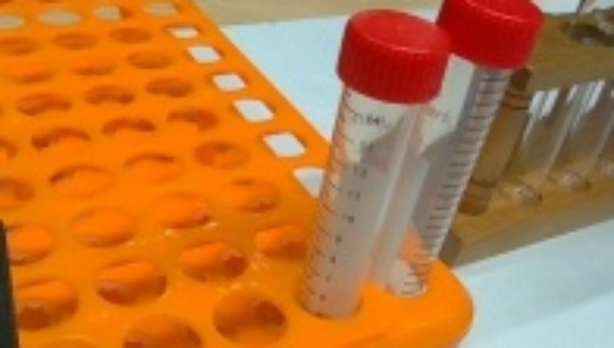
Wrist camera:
Question: Which has the larger depth value, point (139, 20) or point (393, 318)?
Answer: point (139, 20)

Question: Between point (440, 277) and point (449, 29), which is at greater depth?
Answer: point (440, 277)

Question: what is distance of point (430, 161) to the camera
Report lengths in millimetres. Roughly is fine. Just the number.
Answer: 159

Question: camera to point (123, 202) distance pls
Report lengths in millimetres. Roughly is fine. Just the number.
Answer: 194

Question: distance from camera to point (465, 236) in millimetres? Roughly is fine. Just the number.
Answer: 260

Question: How far is point (440, 277) located from point (139, 20) in millimetres? Roughly is fine. Just the number.
Answer: 177

Question: How far are point (465, 236) and point (430, 161) from each other in millimetres? Roughly is fine. Just the number.
Answer: 110

